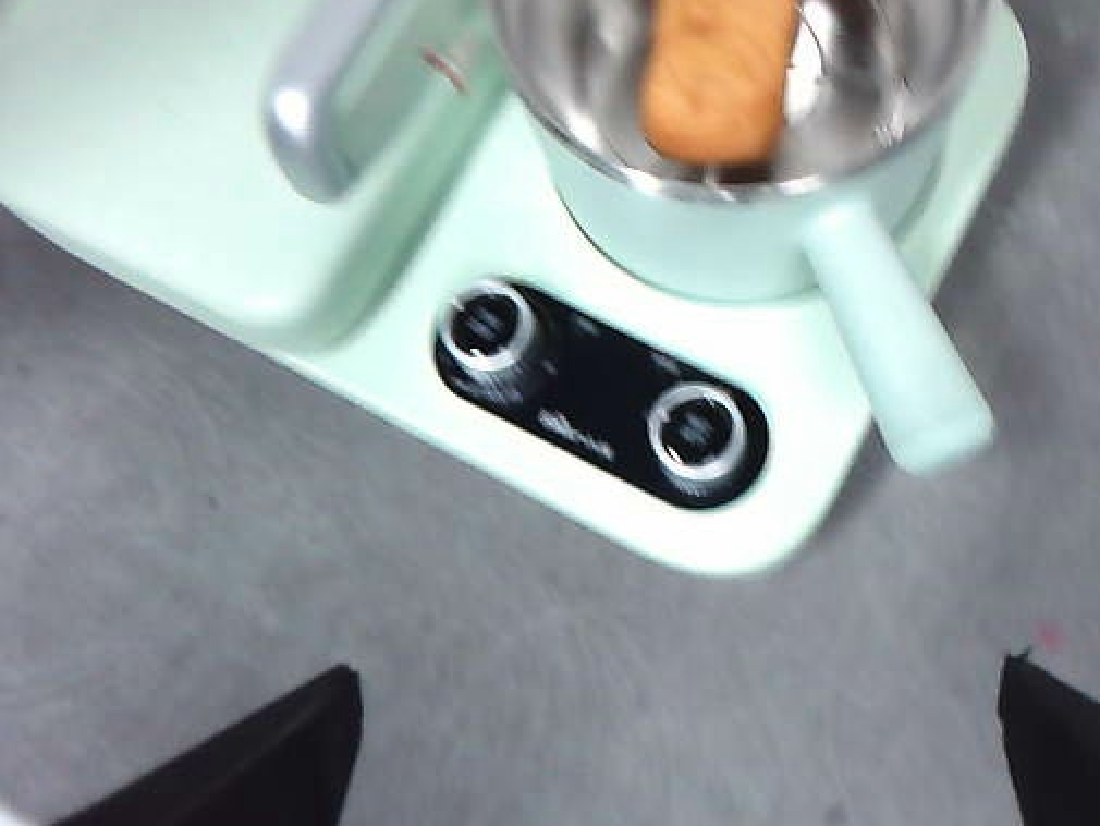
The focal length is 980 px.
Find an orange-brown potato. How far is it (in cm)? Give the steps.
Position in the image: (724, 42)
Endpoints: (651, 37), (789, 59)
Size in the image = √((789 − 651)² + (59 − 37)²) = 140 px
Actual size ≈ 4.3 cm
Depth = focal length × actual size / size in the image = 980 × 4.3 / 140 = 30.1 cm
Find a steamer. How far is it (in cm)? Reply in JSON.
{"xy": [717, 240], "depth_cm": 31.1}
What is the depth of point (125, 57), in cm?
37.0
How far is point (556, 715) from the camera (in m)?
0.390
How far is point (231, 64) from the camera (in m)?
0.365
